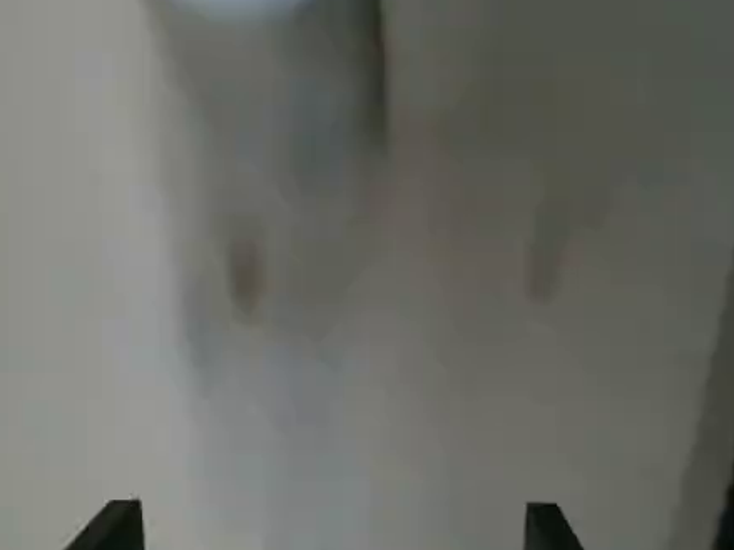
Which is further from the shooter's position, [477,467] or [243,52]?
[477,467]

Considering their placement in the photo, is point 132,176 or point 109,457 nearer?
point 132,176

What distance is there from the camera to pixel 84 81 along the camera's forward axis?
20.7 centimetres

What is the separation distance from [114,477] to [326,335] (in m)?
0.097

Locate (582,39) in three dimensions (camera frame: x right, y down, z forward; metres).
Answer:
(0.066, -0.072, 0.199)

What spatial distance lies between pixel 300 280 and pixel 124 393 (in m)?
0.076

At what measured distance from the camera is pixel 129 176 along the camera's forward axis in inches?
8.39

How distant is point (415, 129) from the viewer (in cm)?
20.6

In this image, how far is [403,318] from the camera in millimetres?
219

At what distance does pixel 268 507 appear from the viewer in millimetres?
236

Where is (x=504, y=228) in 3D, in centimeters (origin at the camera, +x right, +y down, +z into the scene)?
(4.5, -1.5, 21.2)

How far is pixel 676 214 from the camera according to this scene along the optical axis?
8.20 inches

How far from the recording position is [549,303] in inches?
8.51

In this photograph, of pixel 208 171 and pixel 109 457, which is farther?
pixel 109 457

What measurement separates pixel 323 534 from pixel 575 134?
0.545 ft

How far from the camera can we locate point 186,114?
208mm

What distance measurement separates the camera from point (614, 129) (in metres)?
0.204

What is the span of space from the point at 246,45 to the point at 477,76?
7.2 cm

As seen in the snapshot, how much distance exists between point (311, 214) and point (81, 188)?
7.7 cm

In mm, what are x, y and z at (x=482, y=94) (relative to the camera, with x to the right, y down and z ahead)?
(36, -56, 203)

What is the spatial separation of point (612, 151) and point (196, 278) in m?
0.142
